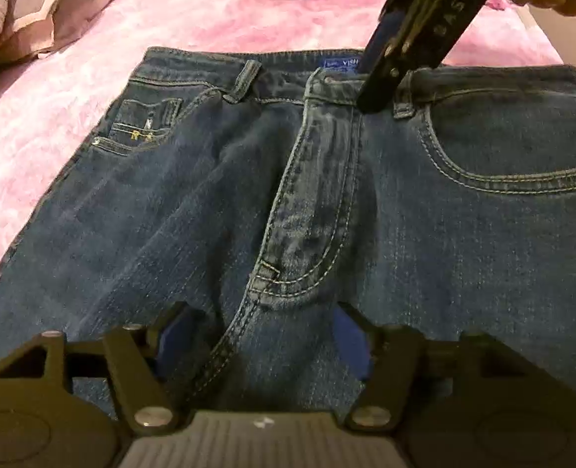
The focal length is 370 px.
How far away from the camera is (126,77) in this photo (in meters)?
0.364

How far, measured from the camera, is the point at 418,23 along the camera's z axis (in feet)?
0.529

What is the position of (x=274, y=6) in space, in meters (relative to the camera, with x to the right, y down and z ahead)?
(-0.013, -0.270, 0.381)

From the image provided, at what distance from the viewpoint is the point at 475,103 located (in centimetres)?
19.6

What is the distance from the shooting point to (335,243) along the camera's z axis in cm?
17.6

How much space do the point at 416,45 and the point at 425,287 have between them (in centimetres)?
12.4

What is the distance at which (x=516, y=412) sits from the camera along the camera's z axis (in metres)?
0.056

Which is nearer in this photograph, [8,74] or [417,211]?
[417,211]

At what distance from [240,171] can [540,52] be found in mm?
281

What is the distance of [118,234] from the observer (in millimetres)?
204

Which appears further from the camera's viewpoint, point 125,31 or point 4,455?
point 125,31

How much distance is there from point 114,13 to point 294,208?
2.063ft

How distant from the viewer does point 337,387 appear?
141 millimetres

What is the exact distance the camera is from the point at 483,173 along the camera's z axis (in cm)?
17.4

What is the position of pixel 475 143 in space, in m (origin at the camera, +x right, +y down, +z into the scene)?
(0.105, -0.050, 0.184)

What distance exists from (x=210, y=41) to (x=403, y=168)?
281 millimetres

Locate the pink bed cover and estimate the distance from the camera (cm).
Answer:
(36,152), 32.7 cm

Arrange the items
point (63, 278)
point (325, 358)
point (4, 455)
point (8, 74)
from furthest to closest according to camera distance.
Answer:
point (8, 74), point (63, 278), point (325, 358), point (4, 455)
